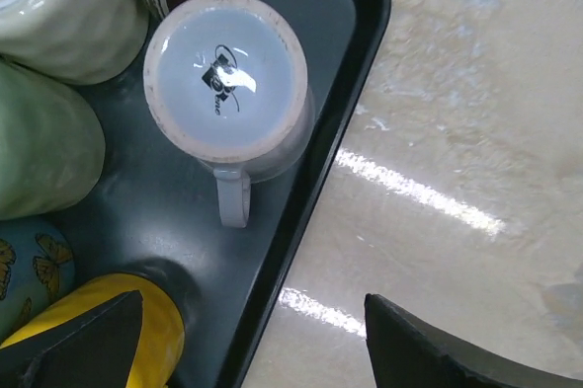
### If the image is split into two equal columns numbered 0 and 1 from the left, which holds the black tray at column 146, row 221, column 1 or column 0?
Column 0.

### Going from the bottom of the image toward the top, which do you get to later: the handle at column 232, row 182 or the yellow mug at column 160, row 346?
The handle.

